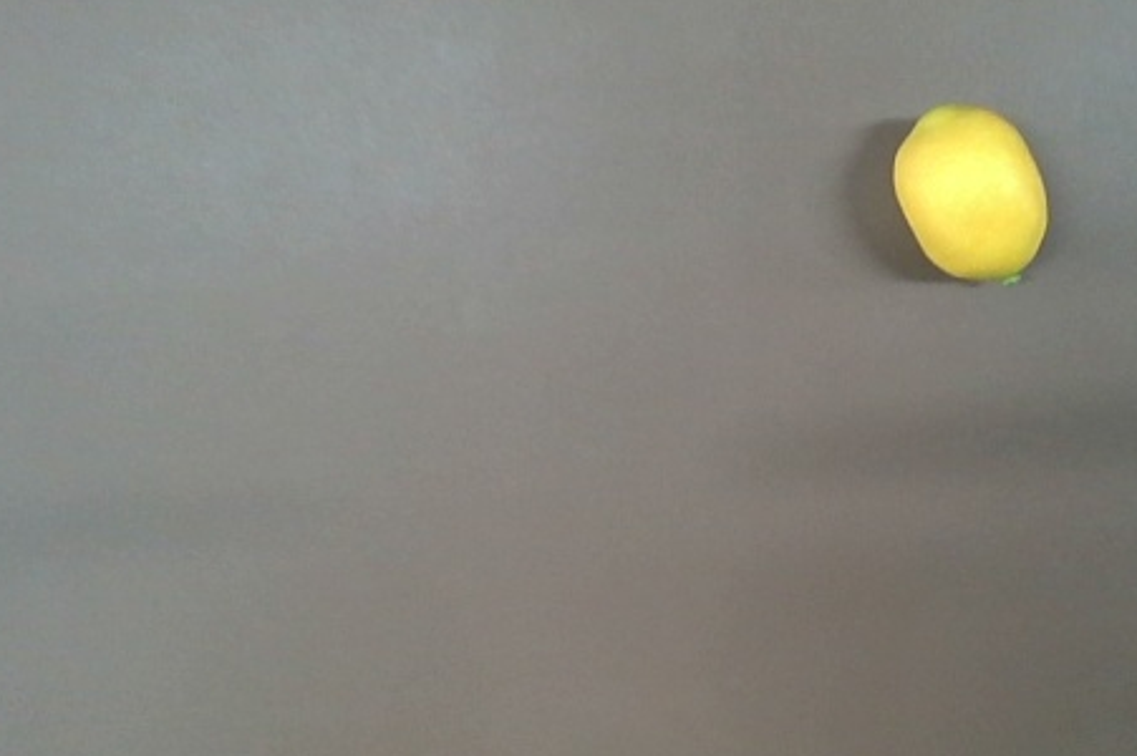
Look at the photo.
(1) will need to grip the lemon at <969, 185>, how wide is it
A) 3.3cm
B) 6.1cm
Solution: B) 6.1cm
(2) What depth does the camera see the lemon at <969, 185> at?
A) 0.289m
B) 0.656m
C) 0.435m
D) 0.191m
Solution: C) 0.435m
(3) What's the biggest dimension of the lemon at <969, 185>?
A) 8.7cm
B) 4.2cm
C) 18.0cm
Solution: A) 8.7cm
